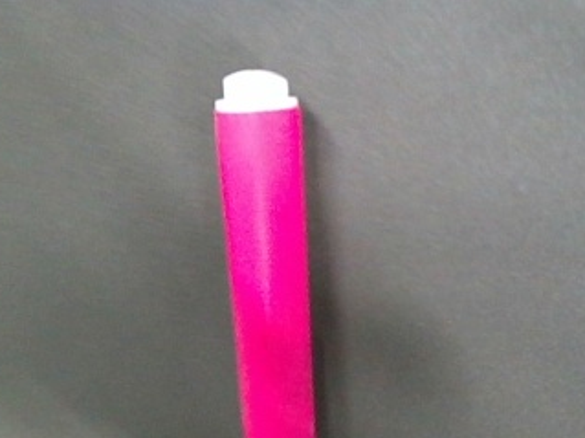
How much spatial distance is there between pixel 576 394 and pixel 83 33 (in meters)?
0.13

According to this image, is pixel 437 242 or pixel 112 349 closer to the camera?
pixel 437 242

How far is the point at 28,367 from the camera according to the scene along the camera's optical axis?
0.575ft

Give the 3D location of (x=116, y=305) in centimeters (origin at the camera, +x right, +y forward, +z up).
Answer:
(-4.0, 16.5, -2.0)

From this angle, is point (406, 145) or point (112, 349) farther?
point (112, 349)

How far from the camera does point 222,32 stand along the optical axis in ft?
0.48

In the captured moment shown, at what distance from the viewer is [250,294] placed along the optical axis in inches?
5.01

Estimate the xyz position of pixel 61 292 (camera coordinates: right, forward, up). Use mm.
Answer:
(-54, 168, -17)

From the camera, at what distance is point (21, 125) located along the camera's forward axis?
0.16 meters

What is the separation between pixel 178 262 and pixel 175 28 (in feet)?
0.16

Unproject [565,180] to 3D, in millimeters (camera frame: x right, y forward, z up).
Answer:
(52, 133, 7)

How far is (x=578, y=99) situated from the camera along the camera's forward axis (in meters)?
0.13

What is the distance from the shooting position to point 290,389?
13.1 cm

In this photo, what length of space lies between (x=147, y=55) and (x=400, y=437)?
97 millimetres

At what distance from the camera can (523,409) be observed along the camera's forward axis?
14.4 cm

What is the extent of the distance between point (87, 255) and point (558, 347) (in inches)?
4.13

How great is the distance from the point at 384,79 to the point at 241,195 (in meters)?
0.04

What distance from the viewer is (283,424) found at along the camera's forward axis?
0.432 feet

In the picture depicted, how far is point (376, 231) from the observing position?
0.14m

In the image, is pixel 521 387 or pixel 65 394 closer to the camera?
pixel 521 387

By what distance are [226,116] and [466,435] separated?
0.09 metres
